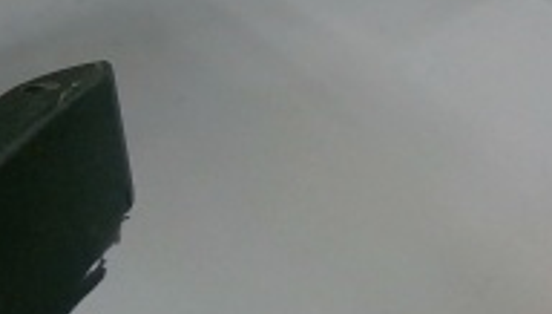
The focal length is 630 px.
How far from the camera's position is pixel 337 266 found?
0.244m

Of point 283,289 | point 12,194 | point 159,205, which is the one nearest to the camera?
point 12,194

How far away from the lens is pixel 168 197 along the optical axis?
29.4 centimetres

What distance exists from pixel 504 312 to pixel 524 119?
93 millimetres

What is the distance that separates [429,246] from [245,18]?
0.636ft

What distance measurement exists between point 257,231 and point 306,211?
2.1 cm

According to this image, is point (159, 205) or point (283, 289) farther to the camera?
point (159, 205)

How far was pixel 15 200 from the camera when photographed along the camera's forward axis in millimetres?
71

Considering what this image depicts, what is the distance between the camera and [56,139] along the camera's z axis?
3.02 inches

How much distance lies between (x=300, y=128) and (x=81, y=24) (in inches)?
7.41

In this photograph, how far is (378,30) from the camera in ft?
1.100

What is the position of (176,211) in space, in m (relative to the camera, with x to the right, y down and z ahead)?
(-0.041, 0.023, 0.286)

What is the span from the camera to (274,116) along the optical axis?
1.016ft

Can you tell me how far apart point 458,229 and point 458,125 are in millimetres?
56

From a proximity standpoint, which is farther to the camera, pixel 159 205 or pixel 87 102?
pixel 159 205

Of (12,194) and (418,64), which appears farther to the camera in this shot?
(418,64)

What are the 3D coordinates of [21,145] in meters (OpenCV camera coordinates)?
(-0.026, -0.002, 0.072)

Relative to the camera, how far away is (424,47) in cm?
31.6

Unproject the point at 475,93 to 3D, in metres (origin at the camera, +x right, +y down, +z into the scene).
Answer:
(0.094, -0.029, 0.284)

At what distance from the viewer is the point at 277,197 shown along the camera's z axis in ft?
0.905

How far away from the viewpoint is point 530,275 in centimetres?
21.8

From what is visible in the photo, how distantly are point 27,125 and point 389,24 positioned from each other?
0.934 ft

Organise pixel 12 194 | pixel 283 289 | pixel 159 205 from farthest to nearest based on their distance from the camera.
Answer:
1. pixel 159 205
2. pixel 283 289
3. pixel 12 194
